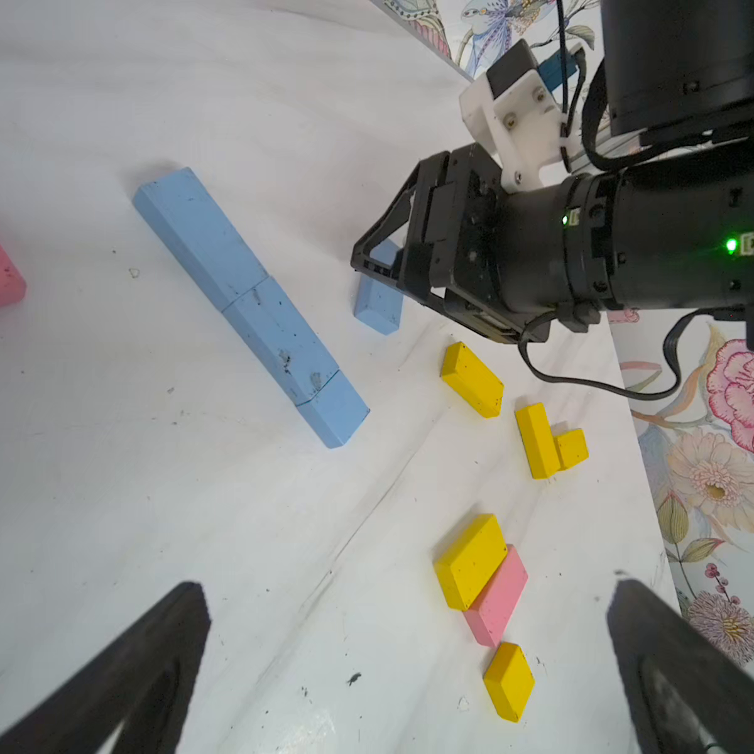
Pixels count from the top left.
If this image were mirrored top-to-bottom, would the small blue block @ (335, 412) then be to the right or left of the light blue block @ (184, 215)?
Right

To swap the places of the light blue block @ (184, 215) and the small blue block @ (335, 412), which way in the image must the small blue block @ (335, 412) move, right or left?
Left

